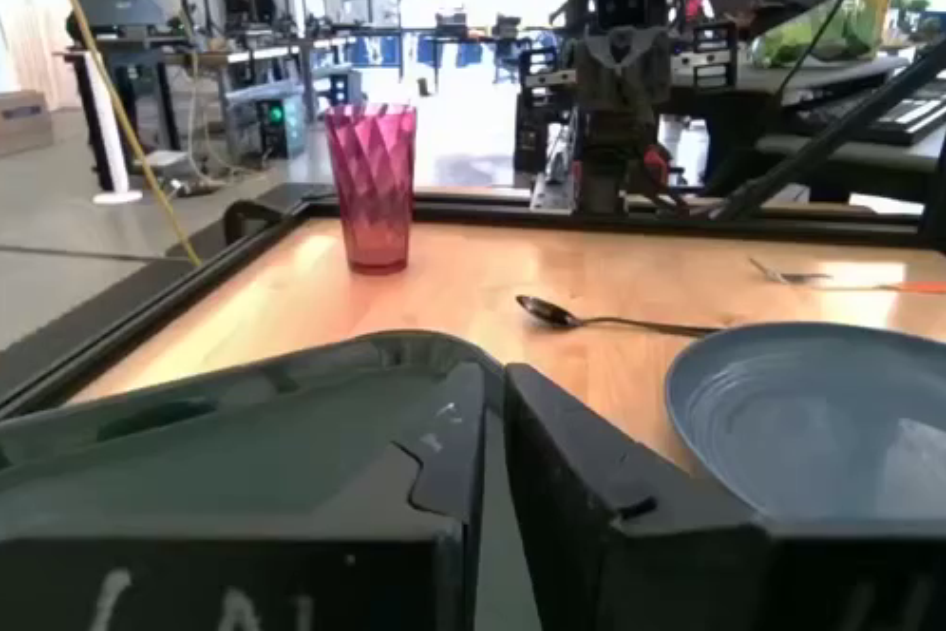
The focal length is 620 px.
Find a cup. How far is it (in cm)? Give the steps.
Position in the image: (369, 130)
Edges: (370, 105), (370, 272)
Span in pixels = 272 - 105 = 167 px
Actual span: about 16.4 cm
Depth = focal length * actual span / span in pixels = 620 * 16.4 / 167 = 60.9 cm
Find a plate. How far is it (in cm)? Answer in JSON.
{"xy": [851, 422], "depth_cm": 40.0}
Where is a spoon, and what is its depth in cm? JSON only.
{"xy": [551, 314], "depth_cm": 53.4}
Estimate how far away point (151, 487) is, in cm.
35.7
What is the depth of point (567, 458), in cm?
7.1
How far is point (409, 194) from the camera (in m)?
0.618
